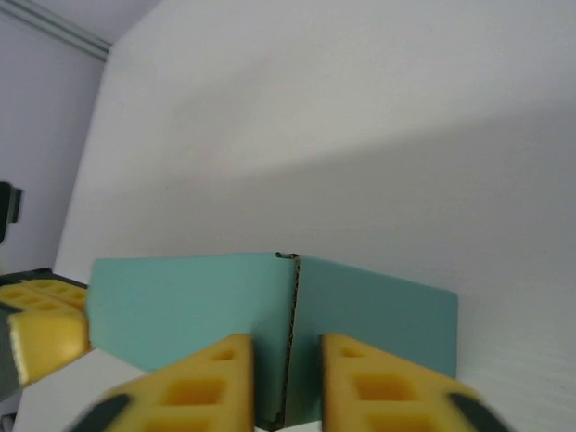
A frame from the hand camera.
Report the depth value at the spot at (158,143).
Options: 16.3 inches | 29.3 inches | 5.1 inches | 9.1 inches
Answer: 16.3 inches
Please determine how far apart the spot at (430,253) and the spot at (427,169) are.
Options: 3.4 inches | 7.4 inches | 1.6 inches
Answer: 1.6 inches
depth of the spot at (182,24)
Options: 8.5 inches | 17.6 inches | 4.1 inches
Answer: 17.6 inches
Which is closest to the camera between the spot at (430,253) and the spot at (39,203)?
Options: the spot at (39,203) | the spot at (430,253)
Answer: the spot at (430,253)
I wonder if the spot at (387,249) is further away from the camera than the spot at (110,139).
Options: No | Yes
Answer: No
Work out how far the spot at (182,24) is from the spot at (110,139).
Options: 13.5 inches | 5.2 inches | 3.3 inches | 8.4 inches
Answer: 8.4 inches
